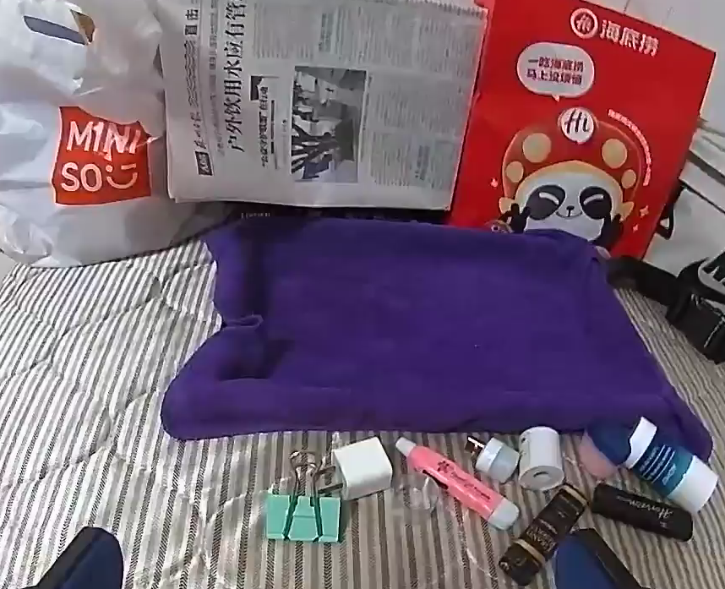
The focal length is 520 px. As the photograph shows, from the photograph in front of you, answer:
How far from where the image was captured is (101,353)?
1.195 ft

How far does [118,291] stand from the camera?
16.69 inches

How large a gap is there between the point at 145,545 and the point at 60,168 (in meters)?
0.308

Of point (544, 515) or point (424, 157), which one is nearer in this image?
point (544, 515)

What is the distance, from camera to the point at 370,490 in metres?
0.288

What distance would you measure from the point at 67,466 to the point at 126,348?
112 millimetres

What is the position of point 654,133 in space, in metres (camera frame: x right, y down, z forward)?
(0.283, -0.168, 0.436)

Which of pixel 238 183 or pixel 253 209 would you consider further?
pixel 253 209

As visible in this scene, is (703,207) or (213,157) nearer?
(213,157)

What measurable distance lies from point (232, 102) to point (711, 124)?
0.483m

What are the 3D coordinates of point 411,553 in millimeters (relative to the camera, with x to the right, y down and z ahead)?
(29, 144, 266)

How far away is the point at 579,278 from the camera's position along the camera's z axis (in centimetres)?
47.3

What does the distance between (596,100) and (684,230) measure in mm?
175

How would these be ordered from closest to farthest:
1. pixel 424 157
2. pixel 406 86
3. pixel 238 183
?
pixel 238 183
pixel 406 86
pixel 424 157

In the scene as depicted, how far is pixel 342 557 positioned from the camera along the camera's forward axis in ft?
0.851

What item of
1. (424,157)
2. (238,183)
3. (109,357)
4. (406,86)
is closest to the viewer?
(109,357)

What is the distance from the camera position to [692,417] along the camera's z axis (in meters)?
0.333

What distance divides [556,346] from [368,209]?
0.209 metres

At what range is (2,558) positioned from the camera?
224mm

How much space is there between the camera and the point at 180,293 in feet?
1.409

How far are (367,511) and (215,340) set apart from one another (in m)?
0.147

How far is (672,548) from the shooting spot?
27.4cm

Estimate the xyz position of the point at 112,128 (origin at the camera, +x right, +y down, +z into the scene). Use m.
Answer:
(-0.193, -0.138, 0.363)
